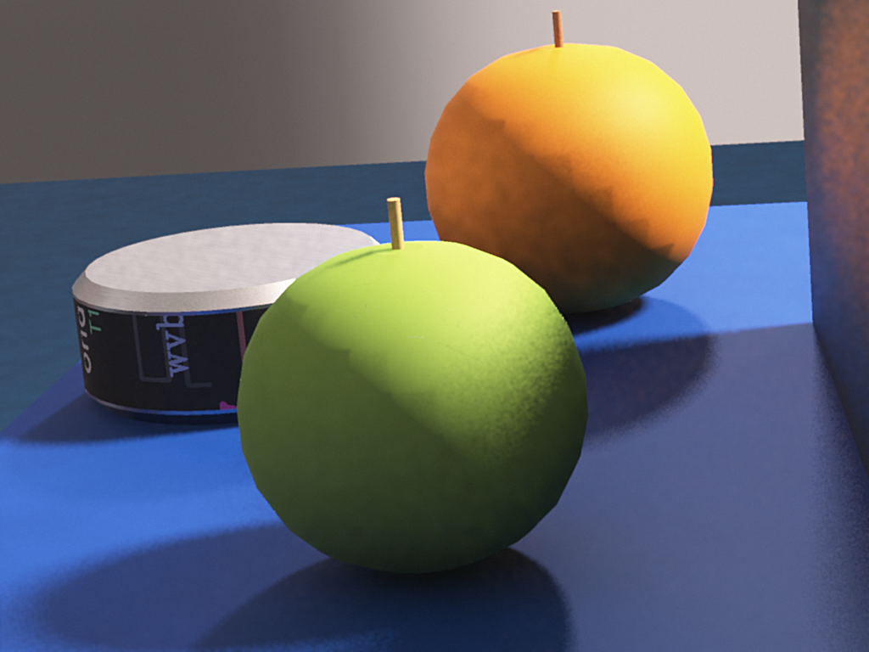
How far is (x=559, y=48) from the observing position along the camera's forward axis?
654 mm

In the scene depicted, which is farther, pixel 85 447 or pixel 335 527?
pixel 85 447

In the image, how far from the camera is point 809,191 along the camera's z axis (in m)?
0.619

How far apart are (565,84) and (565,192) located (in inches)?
1.22

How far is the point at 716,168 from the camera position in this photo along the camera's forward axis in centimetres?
469.2

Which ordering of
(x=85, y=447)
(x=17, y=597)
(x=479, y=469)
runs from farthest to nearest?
(x=85, y=447)
(x=17, y=597)
(x=479, y=469)

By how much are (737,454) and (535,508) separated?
87 millimetres

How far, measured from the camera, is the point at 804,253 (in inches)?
28.14

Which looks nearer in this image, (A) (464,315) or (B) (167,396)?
(A) (464,315)

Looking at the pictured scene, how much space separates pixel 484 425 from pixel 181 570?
0.277 feet

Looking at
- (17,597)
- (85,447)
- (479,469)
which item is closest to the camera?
(479,469)

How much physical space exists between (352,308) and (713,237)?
31.6 centimetres

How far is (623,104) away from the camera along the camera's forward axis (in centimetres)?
63.3

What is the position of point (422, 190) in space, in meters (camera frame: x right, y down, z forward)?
(-0.025, -0.276, 4.734)

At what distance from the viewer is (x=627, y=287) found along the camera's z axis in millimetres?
647

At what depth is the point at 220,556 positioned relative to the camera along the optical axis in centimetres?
49.6

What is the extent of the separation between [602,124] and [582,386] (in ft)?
0.572

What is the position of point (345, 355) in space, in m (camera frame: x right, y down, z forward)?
(-0.017, 0.006, 0.445)

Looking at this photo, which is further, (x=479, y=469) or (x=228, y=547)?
(x=228, y=547)

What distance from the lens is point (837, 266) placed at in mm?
550

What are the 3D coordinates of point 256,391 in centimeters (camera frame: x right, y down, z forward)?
(-3.5, 1.3, 45.9)

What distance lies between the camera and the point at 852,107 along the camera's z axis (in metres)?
0.488

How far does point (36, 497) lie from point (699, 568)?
0.168 meters
